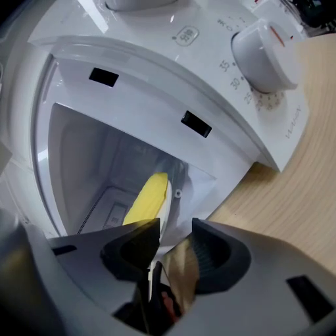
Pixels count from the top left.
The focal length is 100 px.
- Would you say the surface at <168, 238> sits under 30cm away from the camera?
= yep
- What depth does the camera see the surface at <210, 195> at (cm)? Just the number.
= 9.8
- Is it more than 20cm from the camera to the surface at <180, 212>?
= nope
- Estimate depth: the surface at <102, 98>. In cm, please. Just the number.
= 5.5
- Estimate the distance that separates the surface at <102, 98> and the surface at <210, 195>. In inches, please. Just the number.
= 5.0
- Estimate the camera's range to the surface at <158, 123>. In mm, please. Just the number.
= 65
